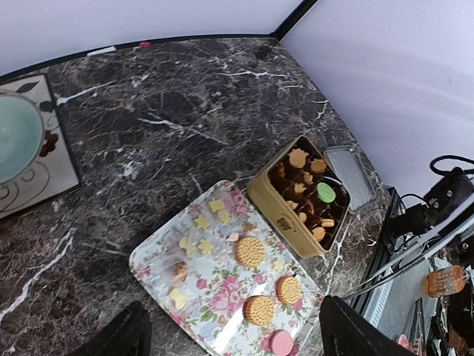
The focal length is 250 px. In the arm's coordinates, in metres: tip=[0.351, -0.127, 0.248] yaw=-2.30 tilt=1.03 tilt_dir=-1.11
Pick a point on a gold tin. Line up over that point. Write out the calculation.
Gold tin: at (264, 194)
Going straight down, the gripper lands at: (136, 304)
Offset right in the picture ≈ 0.180 m
Offset up in the picture ≈ 0.180 m
Picture right, in the arm's axes = (cos(yaw), sin(yaw)) = (cos(-2.30), sin(-2.30)) = (-0.666, -0.746)
Picture up, in the arm's axes = (-sin(yaw), cos(yaw)) = (0.746, -0.666)
Move = offset right * picture right + offset up * picture up = 0.180 * (-0.666, -0.746) + 0.180 * (0.746, -0.666) = (0.014, -0.254) m
Target = tip + move = (0.351, -0.127) + (0.014, -0.254) = (0.365, -0.381) m
Distance to move = sqrt(0.014^2 + (-0.254)^2) = 0.254 m
Lined up already (within 0.02 m)? 0.254 >= 0.02, so no
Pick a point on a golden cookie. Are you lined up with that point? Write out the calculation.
Golden cookie: at (250, 248)
Going straight down, the gripper lands at: (136, 304)
Offset right in the picture ≈ 0.160 m
Offset up in the picture ≈ 0.091 m
Picture right, in the arm's axes = (cos(yaw), sin(yaw)) = (cos(-2.30), sin(-2.30)) = (-0.666, -0.746)
Picture up, in the arm's axes = (-sin(yaw), cos(yaw)) = (0.746, -0.666)
Move = offset right * picture right + offset up * picture up = 0.160 * (-0.666, -0.746) + 0.091 * (0.746, -0.666) = (-0.039, -0.180) m
Target = tip + move = (0.351, -0.127) + (-0.039, -0.180) = (0.312, -0.307) m
Distance to move = sqrt((-0.039)^2 + (-0.180)^2) = 0.184 m
Lined up (within 0.02 m)? 0.184 >= 0.02, so no
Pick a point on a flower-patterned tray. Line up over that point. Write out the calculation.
Flower-patterned tray: at (218, 285)
Going straight down, the gripper lands at: (136, 304)
Offset right in the picture ≈ 0.112 m
Offset up in the picture ≈ 0.033 m
Picture right, in the arm's axes = (cos(yaw), sin(yaw)) = (cos(-2.30), sin(-2.30)) = (-0.666, -0.746)
Picture up, in the arm's axes = (-sin(yaw), cos(yaw)) = (0.746, -0.666)
Move = offset right * picture right + offset up * picture up = 0.112 * (-0.666, -0.746) + 0.033 * (0.746, -0.666) = (-0.050, -0.106) m
Target = tip + move = (0.351, -0.127) + (-0.050, -0.106) = (0.301, -0.233) m
Distance to move = sqrt((-0.050)^2 + (-0.106)^2) = 0.117 m
Lined up already (within 0.02 m)? 0.117 >= 0.02, so no
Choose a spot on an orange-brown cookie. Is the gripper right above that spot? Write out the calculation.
Orange-brown cookie: at (259, 308)
Going straight down, the gripper lands at: (136, 304)
Offset right in the picture ≈ 0.176 m
Offset up in the picture ≈ 0.000 m
Picture right, in the arm's axes = (cos(yaw), sin(yaw)) = (cos(-2.30), sin(-2.30)) = (-0.666, -0.746)
Picture up, in the arm's axes = (-sin(yaw), cos(yaw)) = (0.746, -0.666)
Move = offset right * picture right + offset up * picture up = 0.176 * (-0.666, -0.746) + 0.000 * (0.746, -0.666) = (-0.117, -0.131) m
Target = tip + move = (0.351, -0.127) + (-0.117, -0.131) = (0.234, -0.258) m
Distance to move = sqrt((-0.117)^2 + (-0.131)^2) = 0.176 m
Lined up (within 0.02 m)? 0.176 >= 0.02, so no
